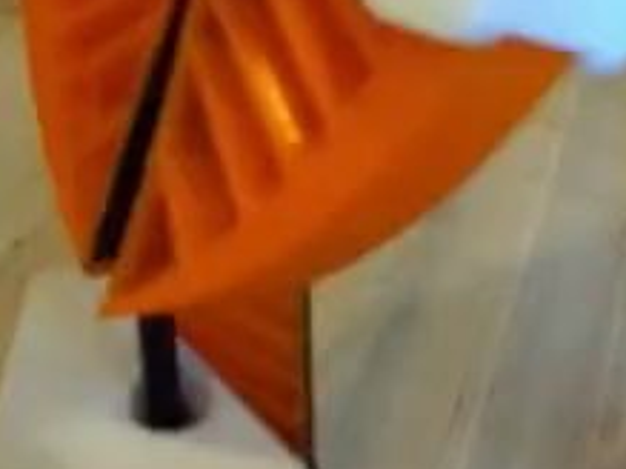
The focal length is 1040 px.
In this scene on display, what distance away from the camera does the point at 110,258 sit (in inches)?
6.18

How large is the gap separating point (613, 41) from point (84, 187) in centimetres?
8.2

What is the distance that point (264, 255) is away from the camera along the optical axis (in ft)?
0.43

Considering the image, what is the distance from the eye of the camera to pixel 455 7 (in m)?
0.10

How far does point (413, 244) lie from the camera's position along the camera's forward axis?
17.02 inches

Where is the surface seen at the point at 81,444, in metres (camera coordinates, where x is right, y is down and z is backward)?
(-0.033, 0.030, -0.152)

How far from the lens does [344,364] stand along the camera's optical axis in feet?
1.25

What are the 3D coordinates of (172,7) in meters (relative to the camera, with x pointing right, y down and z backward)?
(-0.020, -0.032, -0.145)

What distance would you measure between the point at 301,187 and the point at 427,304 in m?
0.29

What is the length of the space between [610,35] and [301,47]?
1.43 inches

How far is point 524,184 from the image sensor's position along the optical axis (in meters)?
0.47

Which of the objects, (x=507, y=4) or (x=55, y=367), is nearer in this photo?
(x=507, y=4)

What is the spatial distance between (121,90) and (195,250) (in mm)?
31

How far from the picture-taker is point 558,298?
0.42m

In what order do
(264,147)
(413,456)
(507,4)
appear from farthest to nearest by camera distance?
(413,456)
(264,147)
(507,4)

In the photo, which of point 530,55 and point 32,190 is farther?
point 32,190

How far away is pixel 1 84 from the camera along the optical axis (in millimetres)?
490

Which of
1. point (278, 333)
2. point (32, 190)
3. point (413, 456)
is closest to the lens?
point (278, 333)

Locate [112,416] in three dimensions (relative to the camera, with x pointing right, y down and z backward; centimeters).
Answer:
(-3.0, 2.7, -15.7)

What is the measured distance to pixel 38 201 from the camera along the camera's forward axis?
43.1 cm

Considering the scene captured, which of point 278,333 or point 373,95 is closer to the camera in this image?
point 373,95

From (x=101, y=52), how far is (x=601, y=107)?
0.41 meters
